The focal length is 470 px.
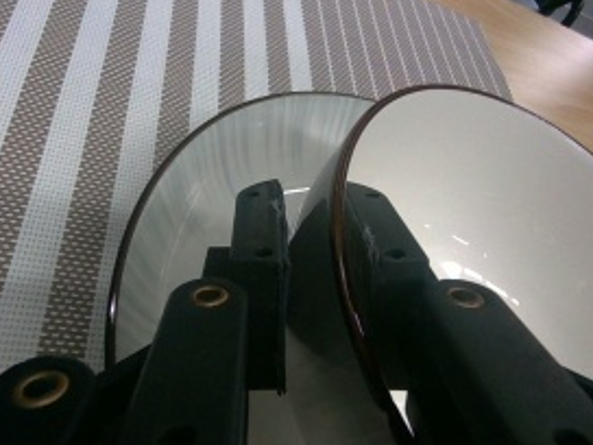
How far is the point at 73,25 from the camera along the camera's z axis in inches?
6.78

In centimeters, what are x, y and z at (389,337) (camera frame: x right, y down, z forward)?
(1.4, 1.8, 7.6)

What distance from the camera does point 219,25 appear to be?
212 mm

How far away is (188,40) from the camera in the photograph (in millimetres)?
197

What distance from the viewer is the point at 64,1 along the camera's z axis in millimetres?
176

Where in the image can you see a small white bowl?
(519, 230)

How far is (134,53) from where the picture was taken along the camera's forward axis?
179mm

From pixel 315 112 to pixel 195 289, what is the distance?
0.109 metres

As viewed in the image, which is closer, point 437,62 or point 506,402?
point 506,402

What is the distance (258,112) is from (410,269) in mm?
87

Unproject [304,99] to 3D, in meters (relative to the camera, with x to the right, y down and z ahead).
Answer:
(0.002, -0.042, 0.162)

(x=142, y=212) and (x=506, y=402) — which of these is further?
(x=142, y=212)

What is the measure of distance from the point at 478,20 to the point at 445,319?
35.1 cm

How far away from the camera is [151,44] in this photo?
186 millimetres

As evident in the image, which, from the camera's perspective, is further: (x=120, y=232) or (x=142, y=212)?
(x=120, y=232)

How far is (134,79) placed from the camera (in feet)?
0.565

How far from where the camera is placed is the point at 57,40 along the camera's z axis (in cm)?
16.5
